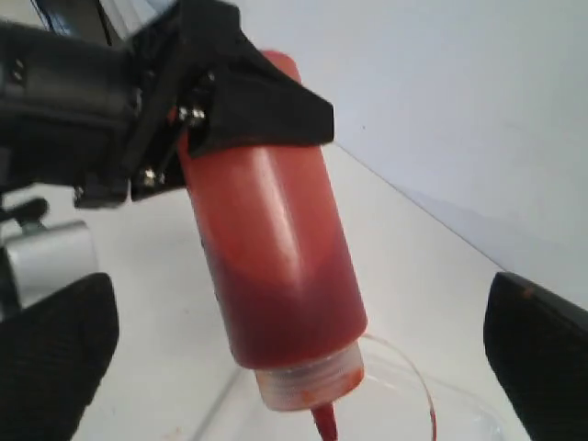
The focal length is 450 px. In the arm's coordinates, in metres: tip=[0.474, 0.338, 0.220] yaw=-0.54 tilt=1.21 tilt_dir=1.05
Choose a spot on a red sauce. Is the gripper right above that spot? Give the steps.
Red sauce: at (289, 322)
Going straight down, the gripper lands at: (299, 412)
Offset right in the image ≈ -0.003 m
Offset up in the image ≈ 0.021 m
Image right, in the arm's axes = (cos(yaw), sin(yaw)) = (cos(-0.54), sin(-0.54)) = (0.858, -0.514)
Image up, in the arm's axes = (-sin(yaw), cos(yaw)) = (0.514, 0.858)
Move = offset right * image right + offset up * image up = -0.003 * (0.858, -0.514) + 0.021 * (0.514, 0.858) = (0.008, 0.020) m
New position = tip + move = (0.474, 0.338) + (0.008, 0.020) = (0.482, 0.358) m
Length of the move = sqrt(0.008^2 + 0.020^2) = 0.022 m
Lined up (within 0.02 m)? 0.022 >= 0.02, so no
